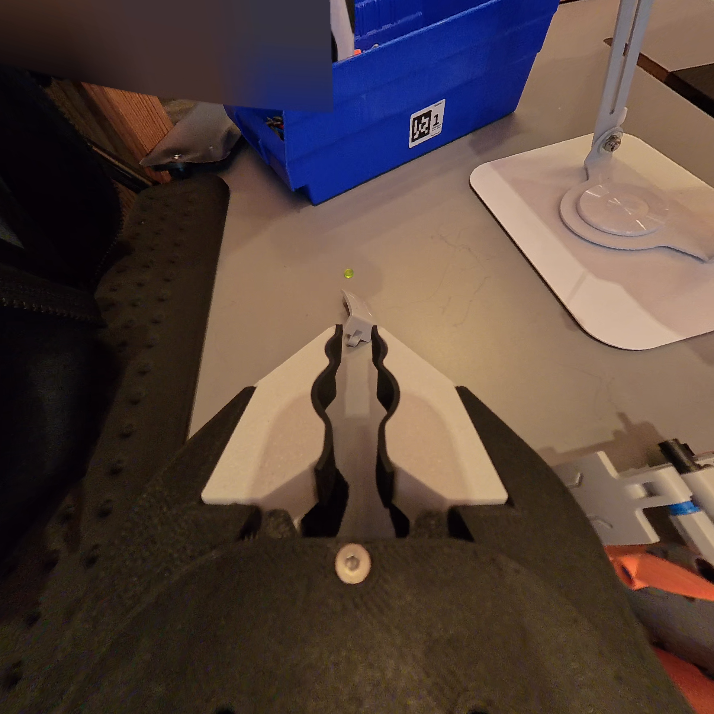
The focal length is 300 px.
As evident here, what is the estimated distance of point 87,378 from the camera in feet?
0.650

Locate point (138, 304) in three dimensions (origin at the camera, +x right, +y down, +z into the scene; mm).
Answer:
(-174, -42, 239)

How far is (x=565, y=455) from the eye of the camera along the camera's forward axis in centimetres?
16.9

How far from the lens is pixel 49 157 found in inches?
8.25

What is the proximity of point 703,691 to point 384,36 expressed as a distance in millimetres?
587

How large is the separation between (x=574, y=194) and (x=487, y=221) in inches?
2.90

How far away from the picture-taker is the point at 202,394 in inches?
8.54

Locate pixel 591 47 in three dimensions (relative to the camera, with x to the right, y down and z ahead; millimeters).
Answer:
(311, -409, 396)

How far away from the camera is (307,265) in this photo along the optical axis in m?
0.267

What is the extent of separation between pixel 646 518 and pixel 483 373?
0.380 ft

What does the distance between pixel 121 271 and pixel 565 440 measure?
358 mm

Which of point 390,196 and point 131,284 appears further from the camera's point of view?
point 390,196

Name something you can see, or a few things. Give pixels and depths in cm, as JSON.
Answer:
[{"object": "tiny green stud", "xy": [348, 273], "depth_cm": 25.6}, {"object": "tabletop", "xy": [425, 270], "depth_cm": 24.8}]

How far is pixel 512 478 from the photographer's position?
0.068 m

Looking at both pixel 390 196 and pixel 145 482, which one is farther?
pixel 390 196

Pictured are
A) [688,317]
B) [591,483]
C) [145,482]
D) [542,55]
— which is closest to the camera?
[591,483]

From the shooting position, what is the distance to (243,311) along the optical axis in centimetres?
25.0

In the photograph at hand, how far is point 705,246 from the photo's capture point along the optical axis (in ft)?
0.709
